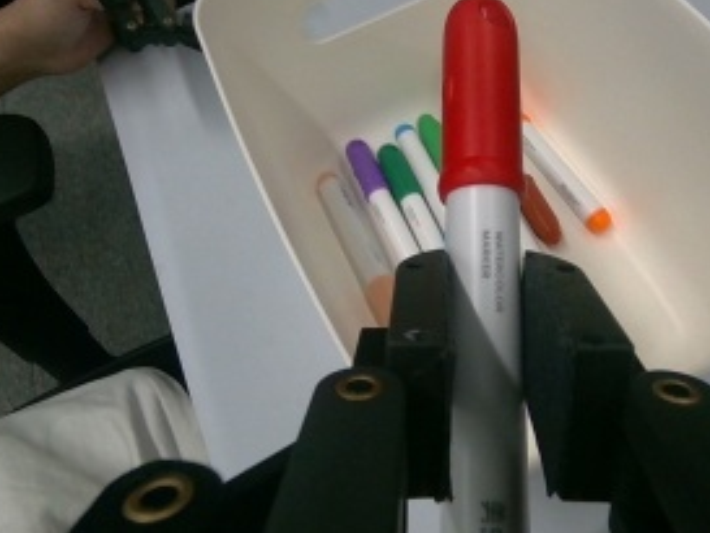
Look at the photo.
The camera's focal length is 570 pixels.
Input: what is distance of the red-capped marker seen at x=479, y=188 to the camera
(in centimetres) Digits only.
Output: 9.7
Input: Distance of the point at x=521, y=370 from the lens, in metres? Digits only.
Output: 0.088
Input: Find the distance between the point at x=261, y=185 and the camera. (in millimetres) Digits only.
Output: 205
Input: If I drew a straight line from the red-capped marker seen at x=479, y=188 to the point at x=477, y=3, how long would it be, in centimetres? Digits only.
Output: 4.4
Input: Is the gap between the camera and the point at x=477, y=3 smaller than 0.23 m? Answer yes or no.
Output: yes
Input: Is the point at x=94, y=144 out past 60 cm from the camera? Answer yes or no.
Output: yes
